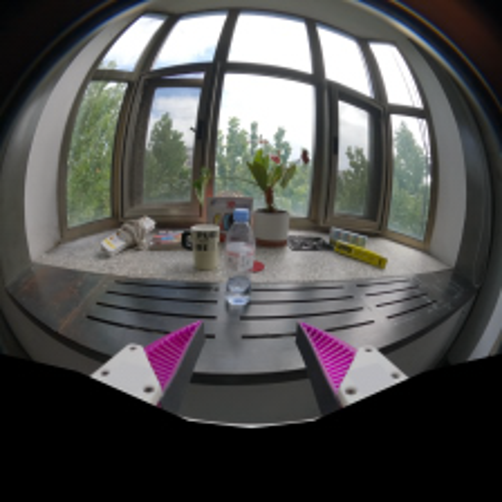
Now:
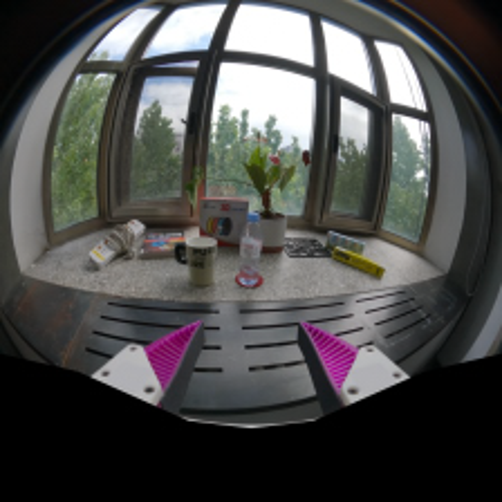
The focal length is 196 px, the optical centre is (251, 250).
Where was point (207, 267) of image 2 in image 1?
[210, 251]
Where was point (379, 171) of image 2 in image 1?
[381, 171]
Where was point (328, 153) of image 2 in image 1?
[329, 155]
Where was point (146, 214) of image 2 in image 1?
[157, 213]
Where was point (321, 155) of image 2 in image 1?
[322, 157]
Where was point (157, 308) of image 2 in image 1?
[161, 285]
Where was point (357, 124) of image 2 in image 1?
[357, 127]
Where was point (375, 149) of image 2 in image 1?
[375, 149]
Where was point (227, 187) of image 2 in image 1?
[234, 189]
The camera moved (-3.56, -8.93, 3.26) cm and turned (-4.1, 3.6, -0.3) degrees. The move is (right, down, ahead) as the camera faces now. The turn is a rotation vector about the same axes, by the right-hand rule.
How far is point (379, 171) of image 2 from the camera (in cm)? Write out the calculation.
Same point in image 1: (381, 171)
Lens distortion: too large to triangulate
Depth ≈ 112.2 cm
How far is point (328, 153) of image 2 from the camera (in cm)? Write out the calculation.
Same point in image 1: (329, 155)
Lens distortion: too large to triangulate
Depth ≈ 101.8 cm
